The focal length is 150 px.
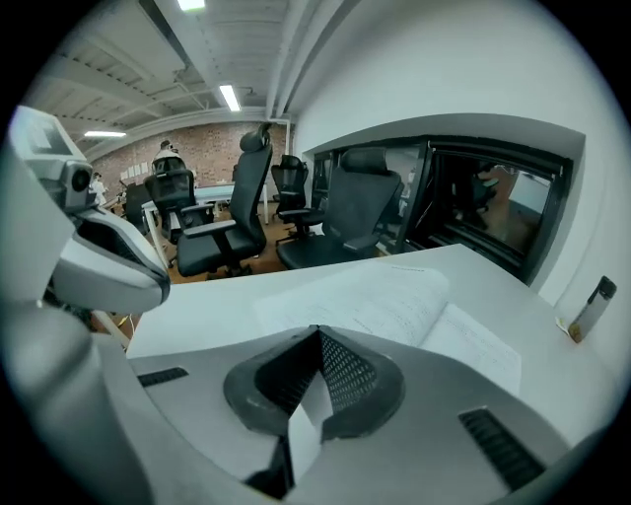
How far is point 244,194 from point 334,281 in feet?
2.748

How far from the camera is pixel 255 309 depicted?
0.619 feet

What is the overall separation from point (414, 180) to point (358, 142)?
35.15 inches

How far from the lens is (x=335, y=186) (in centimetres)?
105.7

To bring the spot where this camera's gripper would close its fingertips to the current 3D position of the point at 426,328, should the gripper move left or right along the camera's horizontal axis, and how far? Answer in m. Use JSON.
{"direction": "right", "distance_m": 0.150}

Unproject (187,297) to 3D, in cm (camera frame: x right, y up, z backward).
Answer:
(-20.4, -7.0, -18.4)

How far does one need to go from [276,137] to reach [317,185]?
1852mm

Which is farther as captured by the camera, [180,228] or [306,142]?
[306,142]

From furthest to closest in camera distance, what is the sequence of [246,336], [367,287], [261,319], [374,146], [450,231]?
[374,146] → [450,231] → [367,287] → [261,319] → [246,336]

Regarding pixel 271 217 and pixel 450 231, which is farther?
pixel 271 217

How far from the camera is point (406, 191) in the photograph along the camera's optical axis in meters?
1.096

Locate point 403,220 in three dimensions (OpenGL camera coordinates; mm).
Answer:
(687, 259, -1097)

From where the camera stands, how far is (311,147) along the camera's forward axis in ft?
6.991

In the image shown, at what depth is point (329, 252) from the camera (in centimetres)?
98.7

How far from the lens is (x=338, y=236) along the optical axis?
1.092 m

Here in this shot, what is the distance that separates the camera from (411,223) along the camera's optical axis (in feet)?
3.481

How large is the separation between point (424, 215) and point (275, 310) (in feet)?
4.265

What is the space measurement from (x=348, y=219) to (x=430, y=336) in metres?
0.921

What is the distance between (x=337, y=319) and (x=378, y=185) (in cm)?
88.3

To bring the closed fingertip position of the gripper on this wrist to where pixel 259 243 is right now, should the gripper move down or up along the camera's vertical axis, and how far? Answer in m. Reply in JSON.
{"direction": "up", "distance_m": 0.111}

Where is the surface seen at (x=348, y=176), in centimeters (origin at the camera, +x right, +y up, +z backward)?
(21.1, 54.0, -97.6)

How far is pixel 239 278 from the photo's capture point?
23.8cm

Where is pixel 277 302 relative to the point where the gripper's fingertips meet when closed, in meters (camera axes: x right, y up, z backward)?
(-0.052, -0.018, -0.097)

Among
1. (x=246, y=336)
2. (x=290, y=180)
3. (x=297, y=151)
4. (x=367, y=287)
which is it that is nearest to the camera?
(x=246, y=336)

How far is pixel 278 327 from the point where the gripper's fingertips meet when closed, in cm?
8.3

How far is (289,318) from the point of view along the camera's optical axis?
0.182m

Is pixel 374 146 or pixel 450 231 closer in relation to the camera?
pixel 450 231
